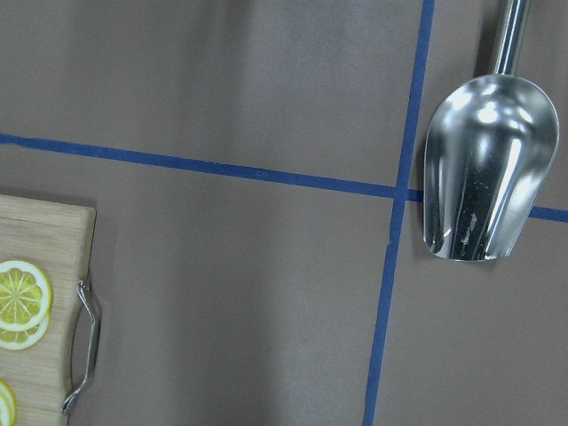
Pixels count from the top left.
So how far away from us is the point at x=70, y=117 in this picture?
362 millimeters
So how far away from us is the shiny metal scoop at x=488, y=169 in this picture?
319 millimeters
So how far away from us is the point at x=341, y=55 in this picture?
353 millimeters
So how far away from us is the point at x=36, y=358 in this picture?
346 millimeters
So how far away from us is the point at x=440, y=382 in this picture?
351 millimeters
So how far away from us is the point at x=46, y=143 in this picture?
363 millimeters
